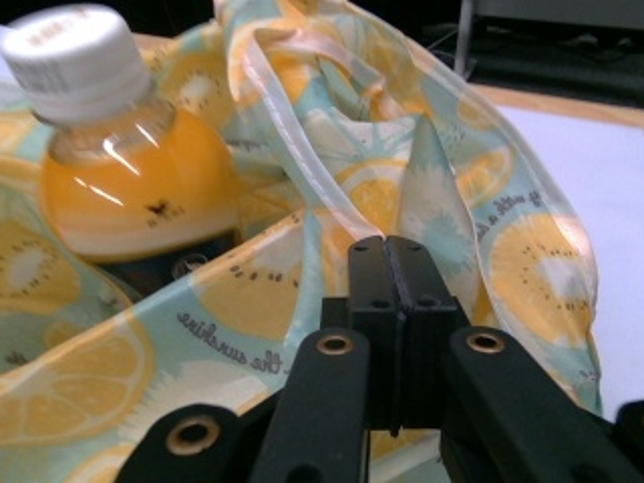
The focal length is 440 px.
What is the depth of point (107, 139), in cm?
11.8
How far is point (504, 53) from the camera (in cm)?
180.2
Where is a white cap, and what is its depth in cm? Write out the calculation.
Pixel: (71, 55)
Edges: (25, 87), (132, 34)
Span in the image = sqrt((132 - 25)^2 + (87 - 34)^2) = 119 px
Actual span ≈ 2.9 cm
Depth = focal length * actual span / span in the image = 440 * 2.9 / 119 = 10.7 cm
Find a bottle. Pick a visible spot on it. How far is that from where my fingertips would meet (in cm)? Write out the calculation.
Where the fingertips would meet: pixel (381, 275), depth ≈ 11.2 cm
Bottle: pixel (135, 196), depth ≈ 12.4 cm
Forward = object depth - fingertip depth = 12.4 - 11.2 = 1.2 cm
Right of the fingertips ≈ -6.9 cm
Down from the fingertips ≈ -2.2 cm
Distance = sqrt(forward^2 + right^2 + down^2) = sqrt(1.2^2 + (-6.9)^2 + (-2.2)^2) = 7.3 cm
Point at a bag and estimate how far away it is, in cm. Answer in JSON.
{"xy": [379, 153], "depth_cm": 17.4}
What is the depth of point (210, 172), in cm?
13.7
